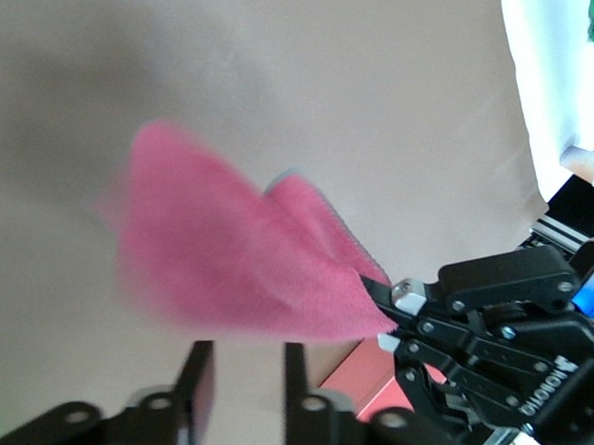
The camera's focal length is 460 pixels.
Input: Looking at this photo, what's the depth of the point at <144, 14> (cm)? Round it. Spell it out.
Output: Thirty-eight centimetres
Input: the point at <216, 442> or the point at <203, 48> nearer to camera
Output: The point at <203, 48>
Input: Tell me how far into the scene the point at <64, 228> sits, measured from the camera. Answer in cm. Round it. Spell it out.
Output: Forty-four centimetres
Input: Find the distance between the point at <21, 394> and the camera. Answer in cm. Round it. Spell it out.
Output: Fifty-one centimetres
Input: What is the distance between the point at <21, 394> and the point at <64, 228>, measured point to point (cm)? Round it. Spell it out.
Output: Twenty-two centimetres
